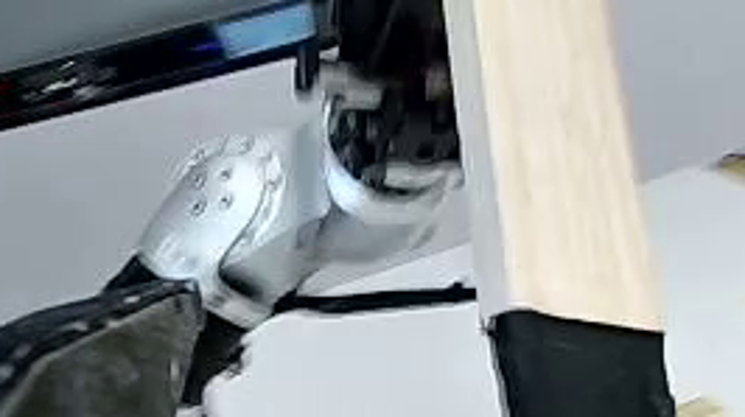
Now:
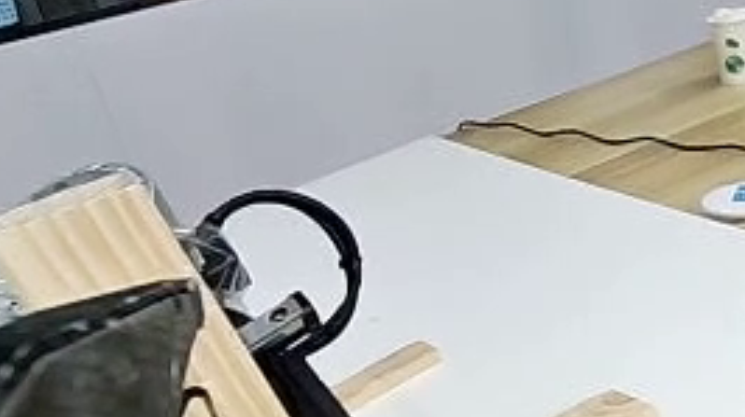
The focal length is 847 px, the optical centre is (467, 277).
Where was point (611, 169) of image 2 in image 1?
out of view
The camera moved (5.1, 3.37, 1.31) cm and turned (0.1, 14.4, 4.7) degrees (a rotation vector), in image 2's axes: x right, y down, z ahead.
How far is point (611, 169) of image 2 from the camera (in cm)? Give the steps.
Match in image 1: out of view, so can't triangulate
Estimated depth ≈ 89.3 cm
